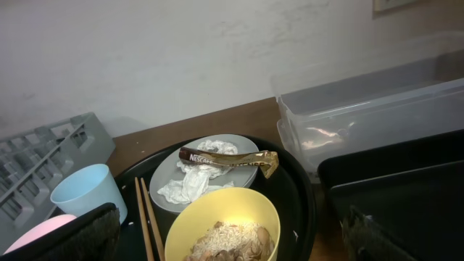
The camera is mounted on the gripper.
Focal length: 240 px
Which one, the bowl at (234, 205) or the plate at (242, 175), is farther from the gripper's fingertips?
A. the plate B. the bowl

A

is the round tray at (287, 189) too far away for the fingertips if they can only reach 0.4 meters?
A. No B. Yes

A

